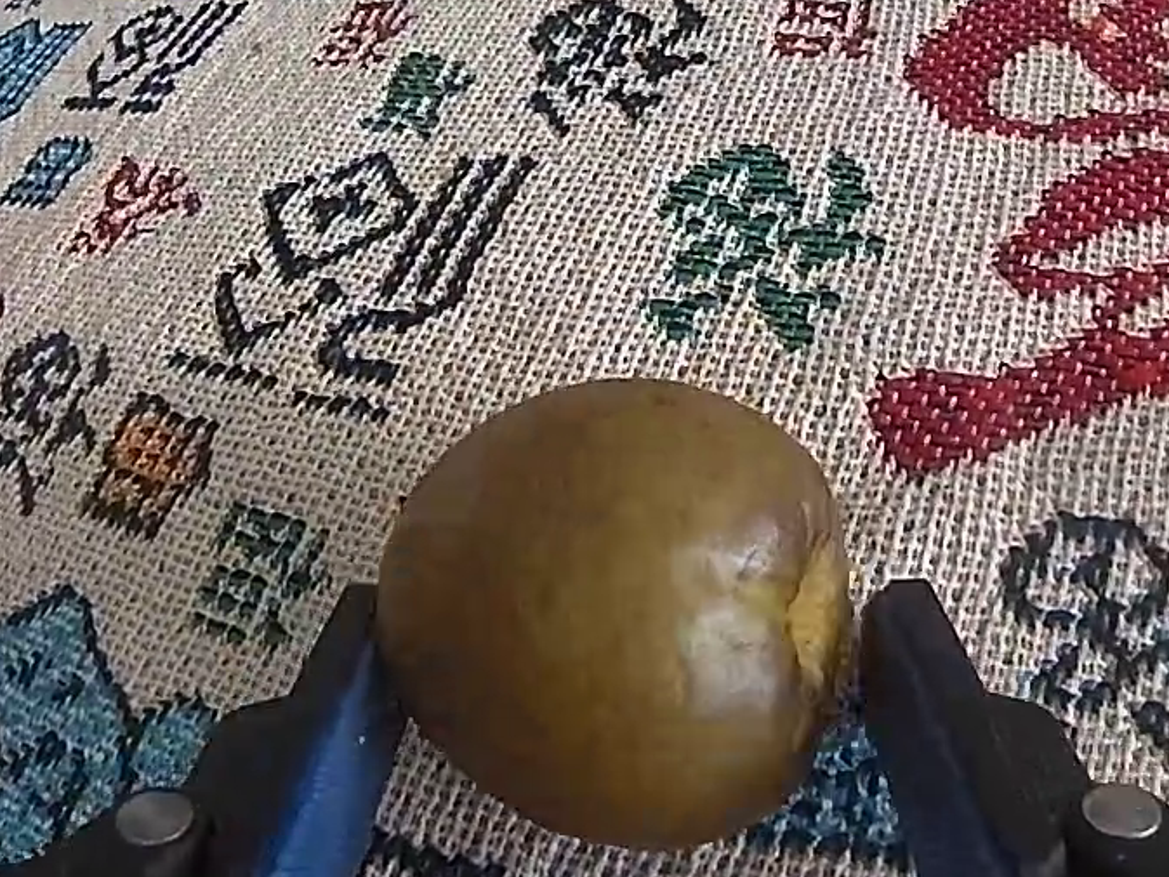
Does the round olive-brown fruit at 610,617 measure wider than 3 centimetres across?
Yes
what is distance of the round olive-brown fruit at 610,617 to the camera
Tell me briefly.
The depth is 9.3 centimetres.
